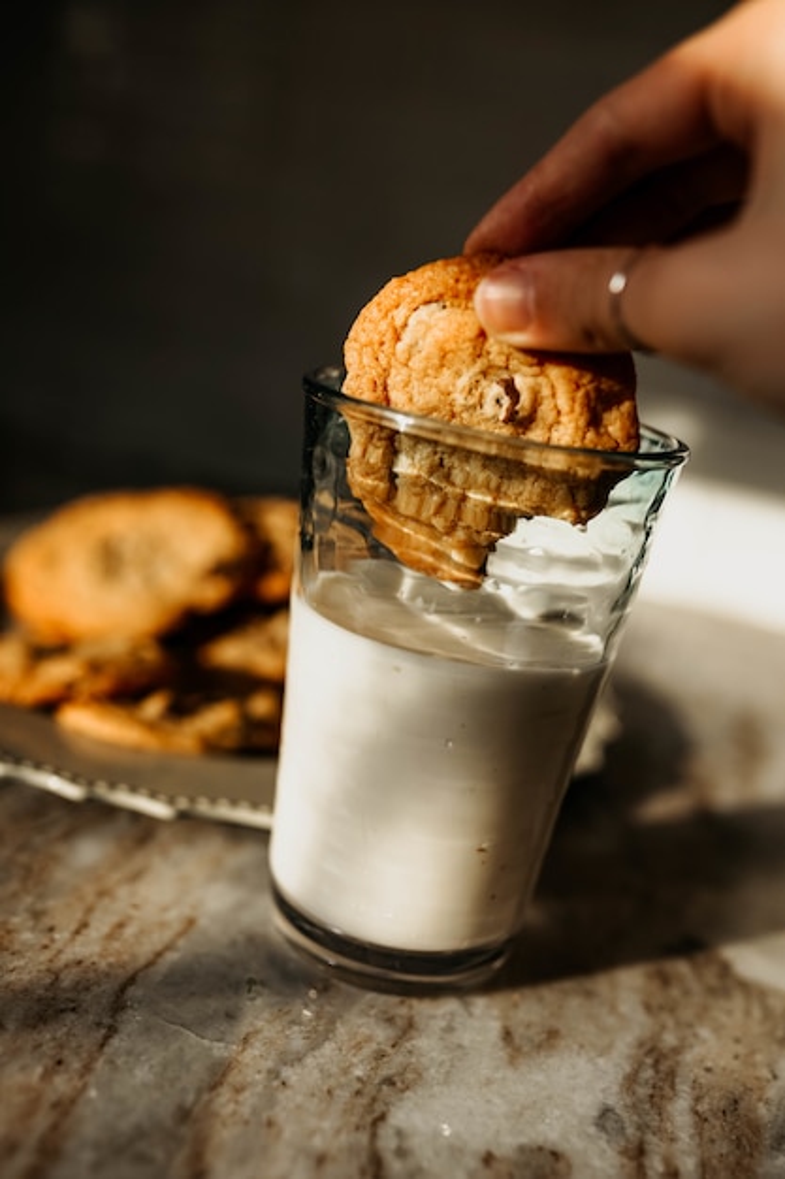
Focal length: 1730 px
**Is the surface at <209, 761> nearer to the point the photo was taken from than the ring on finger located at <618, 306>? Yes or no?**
No

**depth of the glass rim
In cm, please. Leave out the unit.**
36.3

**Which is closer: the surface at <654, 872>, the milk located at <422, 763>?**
milk located at <422, 763>

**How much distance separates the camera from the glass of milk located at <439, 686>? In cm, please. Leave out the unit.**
39.0

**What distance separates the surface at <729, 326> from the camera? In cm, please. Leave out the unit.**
33.1

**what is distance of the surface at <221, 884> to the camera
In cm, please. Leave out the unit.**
45.7

